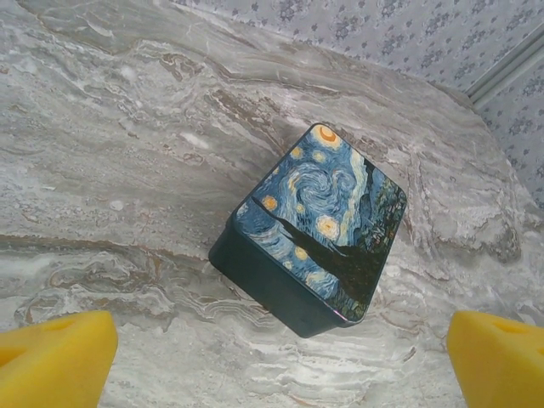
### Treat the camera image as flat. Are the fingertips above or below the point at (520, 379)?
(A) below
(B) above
B

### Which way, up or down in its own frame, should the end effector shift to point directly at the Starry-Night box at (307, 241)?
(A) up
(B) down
B

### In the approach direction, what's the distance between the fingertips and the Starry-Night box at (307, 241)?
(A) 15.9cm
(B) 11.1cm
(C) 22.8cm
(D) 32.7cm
A

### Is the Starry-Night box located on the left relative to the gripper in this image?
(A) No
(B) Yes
A

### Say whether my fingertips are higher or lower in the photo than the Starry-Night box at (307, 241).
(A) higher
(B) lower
B

